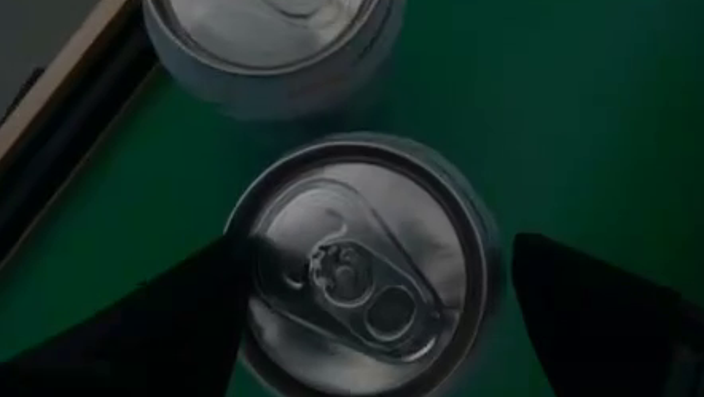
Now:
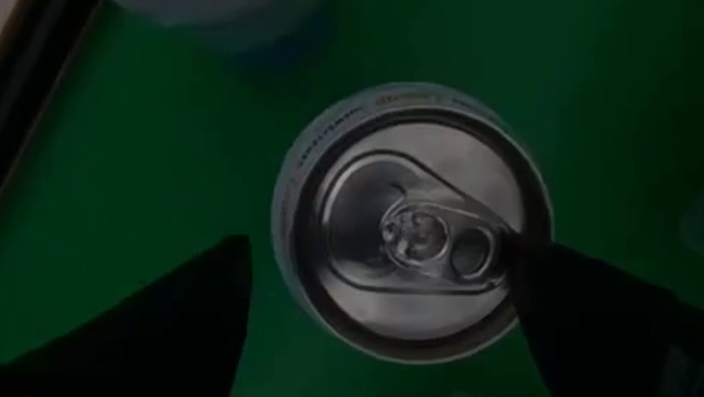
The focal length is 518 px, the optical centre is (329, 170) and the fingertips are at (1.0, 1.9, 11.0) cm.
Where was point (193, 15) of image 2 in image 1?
[261, 113]
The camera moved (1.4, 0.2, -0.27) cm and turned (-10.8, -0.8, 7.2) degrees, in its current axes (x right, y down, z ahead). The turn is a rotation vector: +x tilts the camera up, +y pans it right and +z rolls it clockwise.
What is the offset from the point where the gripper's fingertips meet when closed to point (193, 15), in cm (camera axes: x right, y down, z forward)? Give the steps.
In image 1: (261, 113)
Lens distortion: small
With the camera's turn undone = (261, 113) rotated by (10.8, 0.8, -7.2) degrees = (253, 20)
Shift in x = 253 - 193 = 60 px
Pixels from centre = 253 - 329 = -76 px
Depth = (focal length × move right - pixels from centre × move ahead) / shift = (518 × 1.4 - (-76) × (-0.27)) / 60 = (725.2 - 20.52) / 60 = 704.68 / 60 = 11.7 cm
Right of the camera = (x - centre x) × depth / focal length = (193 - 329) × 11.7 / 518 = -3.1 cm
Down from the camera = (y - centre y) × depth / focal length = (15 - 170) × 11.7 / 518 = -3.5 cm
Offset = (right, down, depth) - fingertips = (-3.1, -3.5, 11.7) - (1.0, 1.9, 11.0) = (-4.1, -5.4, 0.7) cm
Between the fingers? no
